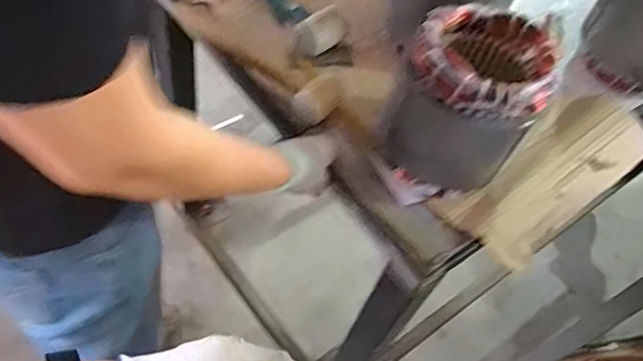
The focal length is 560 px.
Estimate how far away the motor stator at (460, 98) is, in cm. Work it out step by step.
Endpoints: (469, 3), (469, 192)
Actual span ≈ 20.7 cm
Span in the image = 192 - 3 = 189 px
Distance from the camera = focal length × actual span / span in the image = 560 × 20.7 / 189 = 61.3 cm
